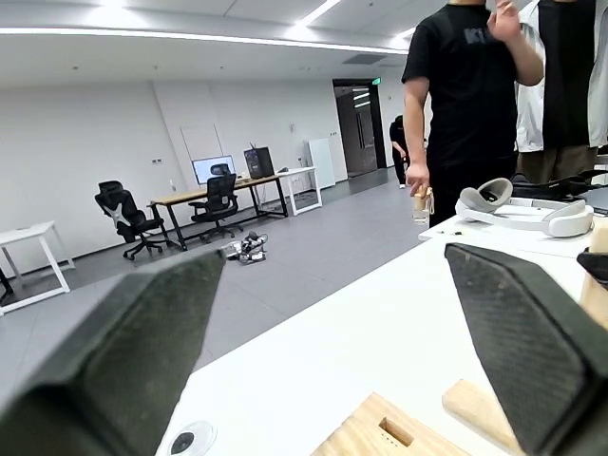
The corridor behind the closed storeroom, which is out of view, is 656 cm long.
Question: What's the range from the camera to the spot at (x=490, y=89)?
Answer: Its depth is about 108.2cm.

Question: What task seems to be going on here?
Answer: It isn't clear, but the open gripper is over a white table with wooden pieces on it, perhaps about to handle them.

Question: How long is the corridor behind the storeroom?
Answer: The corridor behind the storeroom is 656 cm long.

Question: Tell which is farther away: the spot at (x=455, y=251) or the small round disc at pixel (x=181, y=440).
Answer: The small round disc at pixel (x=181, y=440) is deeper.

Question: Estimate the distance from the camera to the spot at (x=420, y=42).
Answer: I'd say 106.3cm.

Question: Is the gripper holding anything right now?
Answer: No, its dark jaws are open with nothing held between them.

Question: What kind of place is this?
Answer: A large, bright office-like room

Question: Give me the depth of the spot at (x=479, y=260).
Answer: Close to 7.7cm.

